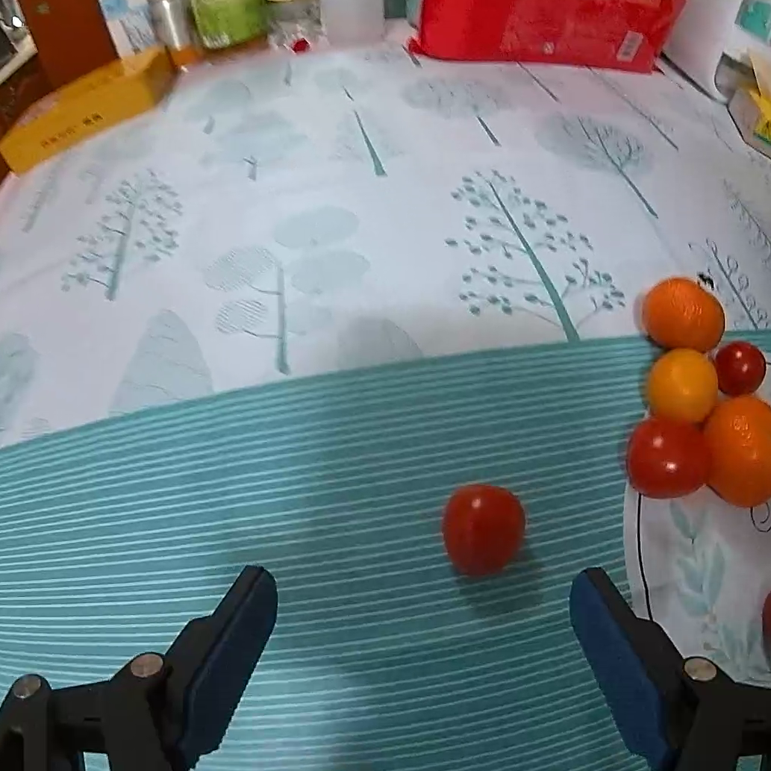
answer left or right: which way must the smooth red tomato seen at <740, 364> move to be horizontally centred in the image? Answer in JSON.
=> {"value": "left"}
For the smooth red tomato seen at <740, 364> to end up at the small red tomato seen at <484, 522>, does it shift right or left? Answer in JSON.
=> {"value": "left"}
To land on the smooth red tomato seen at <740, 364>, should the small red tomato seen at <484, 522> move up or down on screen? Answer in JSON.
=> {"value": "up"}
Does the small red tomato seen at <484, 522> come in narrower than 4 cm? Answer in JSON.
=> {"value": true}
